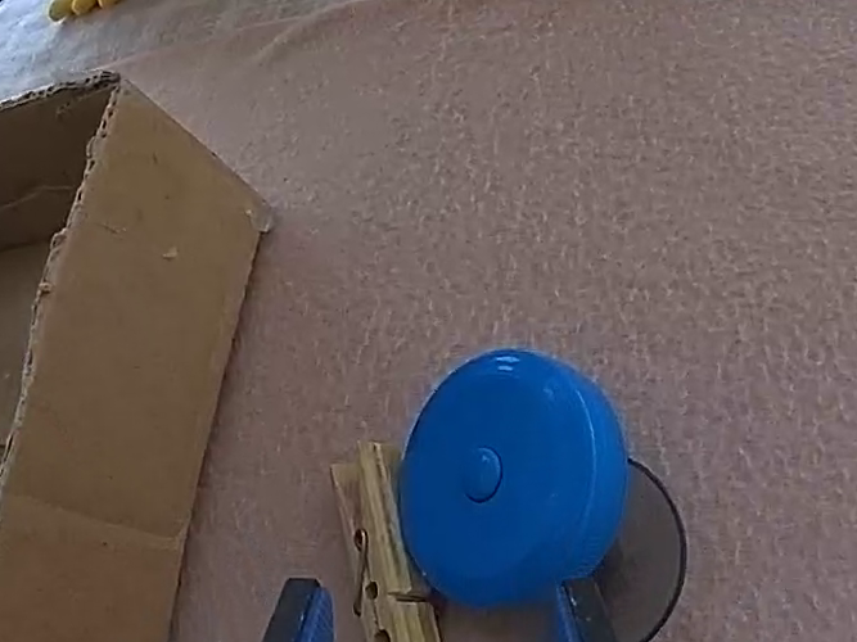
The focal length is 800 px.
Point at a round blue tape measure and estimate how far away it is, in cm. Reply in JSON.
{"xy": [514, 457], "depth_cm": 14.4}
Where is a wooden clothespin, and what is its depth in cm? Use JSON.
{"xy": [393, 602], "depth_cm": 15.4}
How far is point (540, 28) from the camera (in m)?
0.205
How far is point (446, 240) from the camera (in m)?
0.194
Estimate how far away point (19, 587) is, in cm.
14.0
